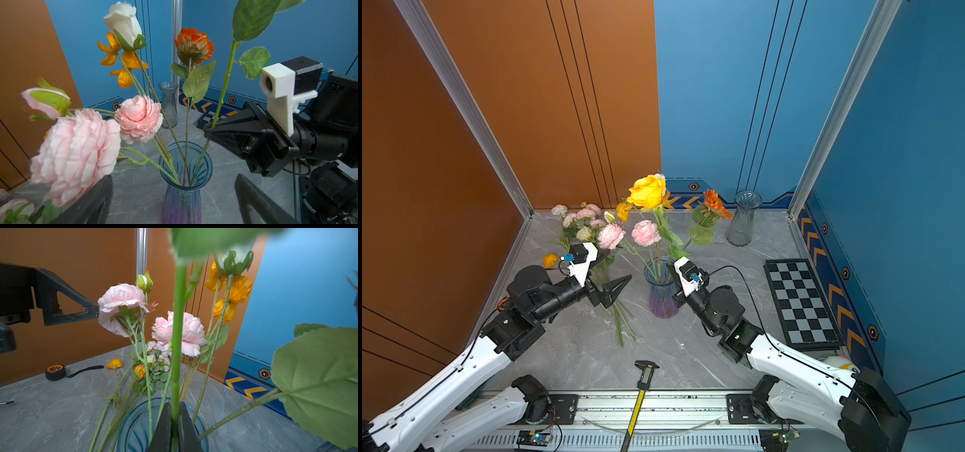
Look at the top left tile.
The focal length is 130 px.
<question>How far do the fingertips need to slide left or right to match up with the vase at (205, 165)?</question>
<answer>Right by 6.4 centimetres</answer>
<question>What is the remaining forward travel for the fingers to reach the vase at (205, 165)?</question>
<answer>~11.3 centimetres</answer>
